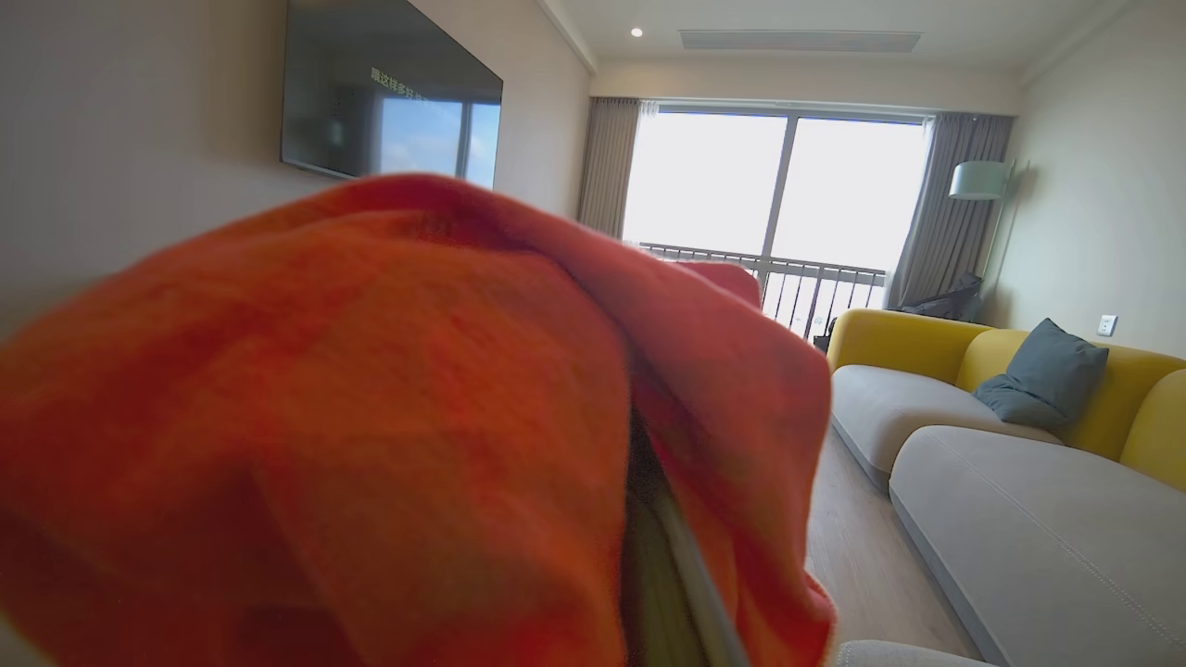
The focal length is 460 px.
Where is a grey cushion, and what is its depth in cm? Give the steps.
Position in the image: (1041, 370)
Opposite edges: (1011, 423), (1085, 340)
Apparent size = sqrt((1085 - 1011)^2 + (423 - 340)^2) = 111 px
Physical size ≈ 33.4 cm
Distance from the camera = focal length * physical size / apparent size = 460 * 33.4 / 111 = 138.4 cm
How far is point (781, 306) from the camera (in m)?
3.595
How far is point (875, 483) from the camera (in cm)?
159.7
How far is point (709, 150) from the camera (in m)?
3.630
